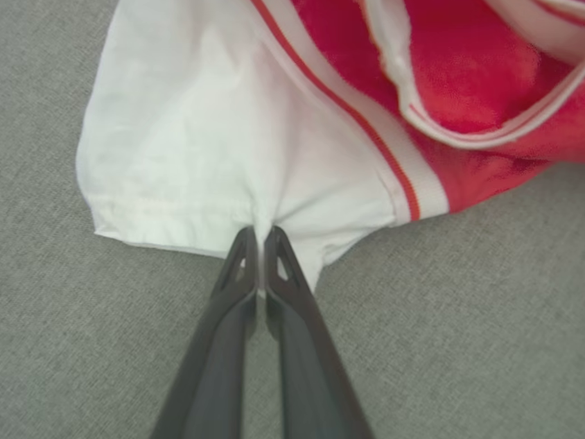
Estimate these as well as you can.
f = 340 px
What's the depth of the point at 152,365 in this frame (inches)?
5.4 inches
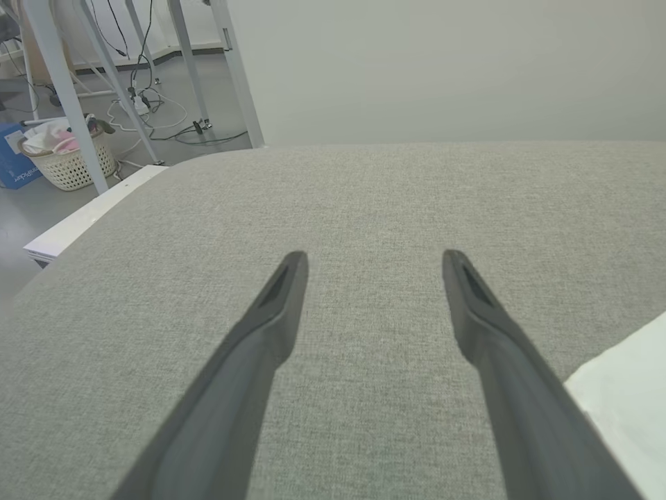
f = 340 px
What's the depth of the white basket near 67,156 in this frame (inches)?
44.5 inches
